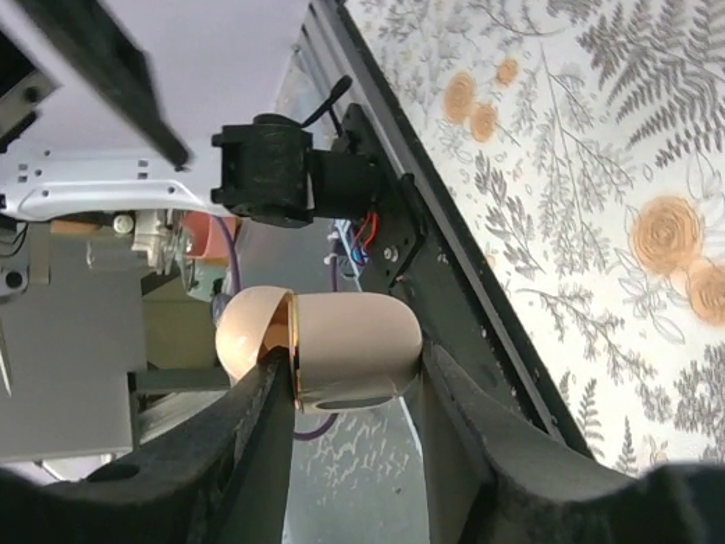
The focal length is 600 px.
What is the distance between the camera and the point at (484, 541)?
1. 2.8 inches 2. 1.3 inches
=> 1
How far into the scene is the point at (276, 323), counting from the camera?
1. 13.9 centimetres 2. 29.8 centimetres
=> 1
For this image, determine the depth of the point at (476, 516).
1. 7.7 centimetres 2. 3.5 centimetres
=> 1
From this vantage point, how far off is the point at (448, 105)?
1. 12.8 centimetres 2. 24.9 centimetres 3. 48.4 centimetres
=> 3
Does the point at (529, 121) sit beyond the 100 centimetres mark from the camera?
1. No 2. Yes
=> 1
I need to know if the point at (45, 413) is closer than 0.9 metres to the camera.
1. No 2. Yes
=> 1
